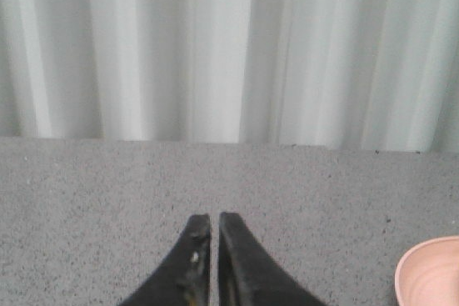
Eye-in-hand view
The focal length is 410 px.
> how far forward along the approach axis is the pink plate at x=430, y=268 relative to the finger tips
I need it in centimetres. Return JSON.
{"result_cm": 21.6}
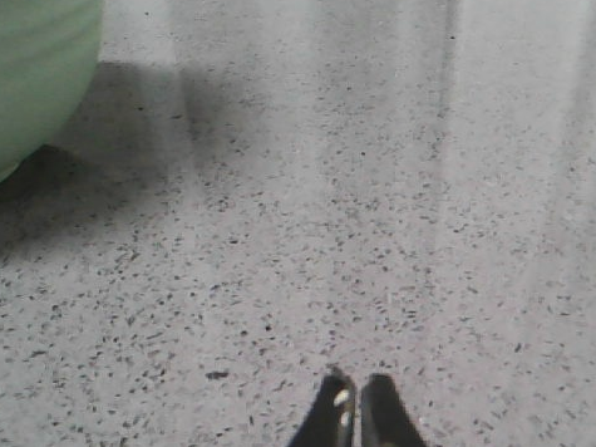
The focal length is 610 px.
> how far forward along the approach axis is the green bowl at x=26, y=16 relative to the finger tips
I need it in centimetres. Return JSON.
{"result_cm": 11.5}
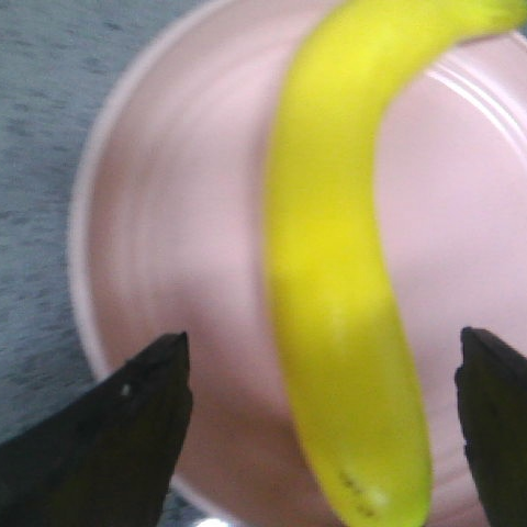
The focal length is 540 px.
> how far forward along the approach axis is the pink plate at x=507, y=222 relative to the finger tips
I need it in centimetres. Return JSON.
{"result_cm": 10.7}
